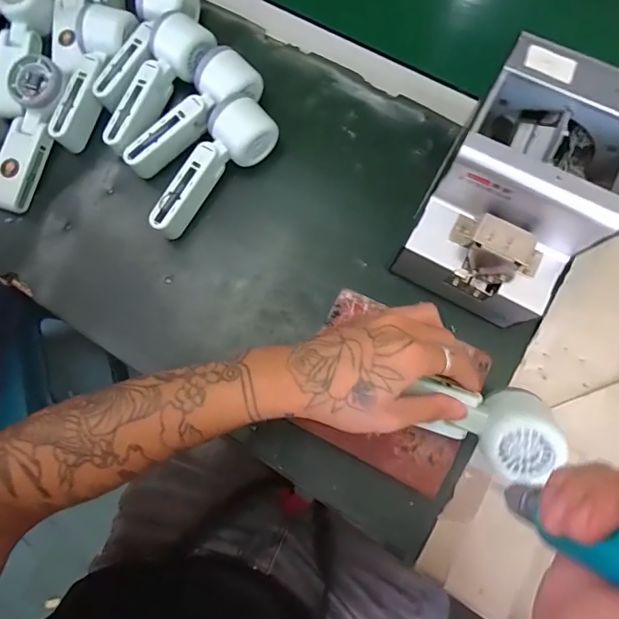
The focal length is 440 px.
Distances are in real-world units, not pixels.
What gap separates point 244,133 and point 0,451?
0.342 metres

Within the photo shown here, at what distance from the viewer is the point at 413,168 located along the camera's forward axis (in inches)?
18.85

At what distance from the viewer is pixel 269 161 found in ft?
1.591

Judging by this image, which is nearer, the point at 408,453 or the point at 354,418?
the point at 354,418

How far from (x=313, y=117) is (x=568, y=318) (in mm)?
339

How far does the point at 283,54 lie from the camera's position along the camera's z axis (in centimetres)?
50.2

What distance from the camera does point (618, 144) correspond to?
352 millimetres

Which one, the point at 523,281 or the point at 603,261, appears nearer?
the point at 523,281

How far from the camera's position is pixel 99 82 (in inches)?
18.20

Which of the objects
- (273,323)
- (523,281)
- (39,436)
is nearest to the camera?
(39,436)

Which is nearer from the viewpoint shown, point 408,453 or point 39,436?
point 39,436

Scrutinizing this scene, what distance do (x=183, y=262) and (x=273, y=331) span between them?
124 mm

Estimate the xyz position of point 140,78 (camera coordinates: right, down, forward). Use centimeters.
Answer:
(-18.0, -24.7, 44.8)

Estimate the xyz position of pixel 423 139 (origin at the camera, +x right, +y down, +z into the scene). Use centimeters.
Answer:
(12.4, -18.7, 48.2)

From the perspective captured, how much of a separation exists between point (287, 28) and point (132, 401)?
1.533ft

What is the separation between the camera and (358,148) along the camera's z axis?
1.605 feet

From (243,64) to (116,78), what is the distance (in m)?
0.142

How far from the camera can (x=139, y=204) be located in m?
0.484

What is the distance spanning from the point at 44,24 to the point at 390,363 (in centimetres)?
56.0

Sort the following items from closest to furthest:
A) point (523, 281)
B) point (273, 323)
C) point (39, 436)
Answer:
point (39, 436) < point (523, 281) < point (273, 323)

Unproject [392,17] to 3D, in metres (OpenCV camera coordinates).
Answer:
(0.116, -0.411, 0.605)

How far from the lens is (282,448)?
0.424 meters

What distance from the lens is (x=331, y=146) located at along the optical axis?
490 mm
